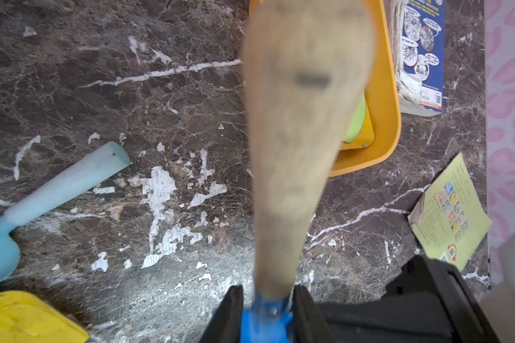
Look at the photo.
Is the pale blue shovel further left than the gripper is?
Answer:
yes
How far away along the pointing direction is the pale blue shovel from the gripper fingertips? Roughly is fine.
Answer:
around 99 mm
